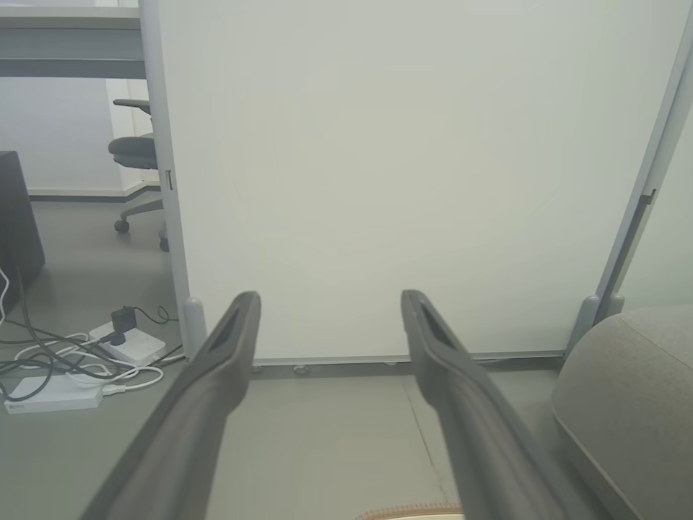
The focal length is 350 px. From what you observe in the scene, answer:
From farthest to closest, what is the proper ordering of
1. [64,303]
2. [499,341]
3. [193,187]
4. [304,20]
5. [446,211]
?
1. [64,303]
2. [499,341]
3. [446,211]
4. [193,187]
5. [304,20]

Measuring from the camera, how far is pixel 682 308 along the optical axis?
59.2 cm

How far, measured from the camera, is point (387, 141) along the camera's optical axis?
669mm

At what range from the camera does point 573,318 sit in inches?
35.51

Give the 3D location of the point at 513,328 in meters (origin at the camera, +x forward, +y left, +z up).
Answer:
(0.886, -0.422, -0.174)

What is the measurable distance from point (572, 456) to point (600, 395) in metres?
0.157

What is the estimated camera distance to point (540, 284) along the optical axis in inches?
33.22

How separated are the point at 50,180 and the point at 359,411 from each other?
289.1 centimetres

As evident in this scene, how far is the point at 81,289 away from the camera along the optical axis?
4.127 feet

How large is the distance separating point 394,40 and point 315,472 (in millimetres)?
786

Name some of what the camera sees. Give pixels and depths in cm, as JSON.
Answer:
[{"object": "office chair", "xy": [138, 152], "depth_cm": 165.1}]

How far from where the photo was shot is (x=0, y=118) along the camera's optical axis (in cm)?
227.9

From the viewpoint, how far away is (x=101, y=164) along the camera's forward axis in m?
2.453

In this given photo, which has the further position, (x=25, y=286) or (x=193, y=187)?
(x=25, y=286)

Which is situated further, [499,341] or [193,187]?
[499,341]

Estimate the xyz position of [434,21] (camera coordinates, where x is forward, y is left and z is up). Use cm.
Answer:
(60.0, -14.9, 40.1)

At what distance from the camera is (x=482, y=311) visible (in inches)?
33.54

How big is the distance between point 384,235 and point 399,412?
0.409 metres
